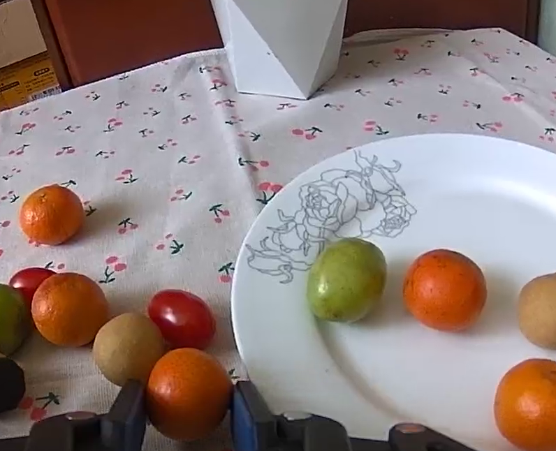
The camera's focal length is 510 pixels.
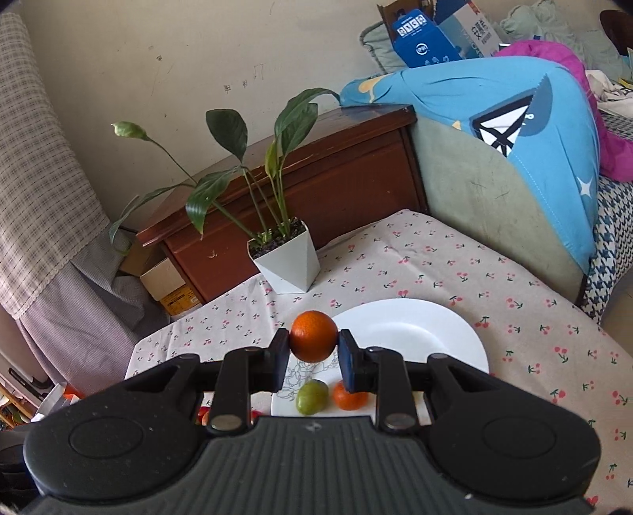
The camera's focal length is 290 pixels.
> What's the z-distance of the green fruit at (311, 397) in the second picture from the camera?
9.7 inches.
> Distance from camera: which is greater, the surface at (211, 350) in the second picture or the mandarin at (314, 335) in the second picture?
The surface at (211, 350) in the second picture.
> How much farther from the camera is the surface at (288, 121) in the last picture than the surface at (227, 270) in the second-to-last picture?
3.6 inches.
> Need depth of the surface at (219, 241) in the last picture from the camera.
18.3 inches.
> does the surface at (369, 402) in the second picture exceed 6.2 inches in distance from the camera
Yes.
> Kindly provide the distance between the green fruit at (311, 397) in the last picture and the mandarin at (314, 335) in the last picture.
5.4 inches.
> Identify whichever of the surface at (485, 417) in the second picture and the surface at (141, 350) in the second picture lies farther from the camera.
The surface at (141, 350) in the second picture.
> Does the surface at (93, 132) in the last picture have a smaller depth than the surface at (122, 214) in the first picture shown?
No.
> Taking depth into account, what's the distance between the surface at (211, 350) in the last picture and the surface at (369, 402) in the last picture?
10.0 inches.
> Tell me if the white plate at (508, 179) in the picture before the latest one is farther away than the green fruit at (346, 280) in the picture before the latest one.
Yes.
